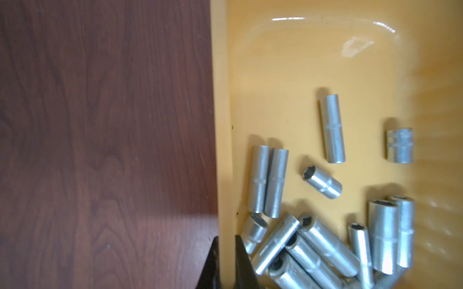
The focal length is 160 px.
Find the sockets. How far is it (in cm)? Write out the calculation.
Position in the image: (323, 240)
Endpoints: (322, 256), (339, 239)
Size in the image = √((339 - 322)² + (256 - 239)²) = 24 px
Real size ≈ 1.7 cm
Distance = focal length × real size / size in the image = 160 × 1.7 / 24 = 11.3 cm
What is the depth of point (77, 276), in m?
0.135
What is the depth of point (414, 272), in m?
0.128
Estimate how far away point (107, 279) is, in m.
0.135
